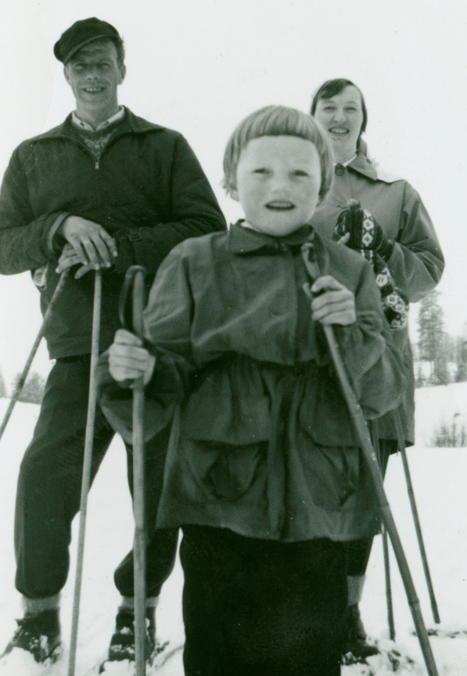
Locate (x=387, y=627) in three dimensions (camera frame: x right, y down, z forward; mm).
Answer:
(486, 908, 2421)

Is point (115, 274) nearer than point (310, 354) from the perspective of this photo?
No

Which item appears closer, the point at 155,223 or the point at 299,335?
the point at 299,335

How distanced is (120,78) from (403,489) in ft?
5.20

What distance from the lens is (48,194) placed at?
217 cm

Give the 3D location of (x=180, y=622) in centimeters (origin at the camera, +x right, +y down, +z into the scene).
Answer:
(-15, 83, 228)

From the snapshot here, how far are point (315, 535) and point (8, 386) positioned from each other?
3.95ft

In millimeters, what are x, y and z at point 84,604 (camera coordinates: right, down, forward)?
(-420, 750, 2202)

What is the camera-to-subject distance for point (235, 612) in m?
1.58

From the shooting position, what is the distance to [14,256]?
7.16ft

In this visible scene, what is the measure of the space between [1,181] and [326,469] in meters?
1.37

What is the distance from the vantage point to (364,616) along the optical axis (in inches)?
96.5

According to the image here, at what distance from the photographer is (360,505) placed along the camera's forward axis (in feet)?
5.39

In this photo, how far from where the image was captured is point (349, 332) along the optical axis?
1645mm

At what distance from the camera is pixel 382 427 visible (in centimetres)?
229

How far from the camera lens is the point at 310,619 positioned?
1583mm

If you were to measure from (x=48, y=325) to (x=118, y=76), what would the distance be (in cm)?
77

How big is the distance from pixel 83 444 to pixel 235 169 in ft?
3.07

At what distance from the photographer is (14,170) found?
2.25 metres

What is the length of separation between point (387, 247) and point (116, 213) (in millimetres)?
771

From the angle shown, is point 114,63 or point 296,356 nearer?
point 296,356
